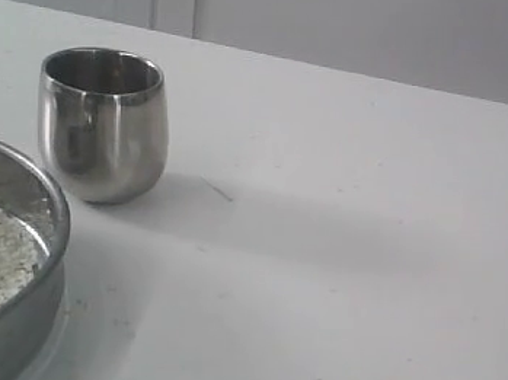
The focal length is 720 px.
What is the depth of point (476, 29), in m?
1.030
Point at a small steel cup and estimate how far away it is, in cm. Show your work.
Position in the image: (114, 137)
Edge pixels: (103, 50), (103, 203)
Span in pixels = 203 - 50 = 153 px
Physical span ≈ 10.1 cm
Depth = focal length * physical span / span in pixels = 720 * 10.1 / 153 = 47.5 cm
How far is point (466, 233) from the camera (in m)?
0.535
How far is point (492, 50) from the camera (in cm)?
104.6
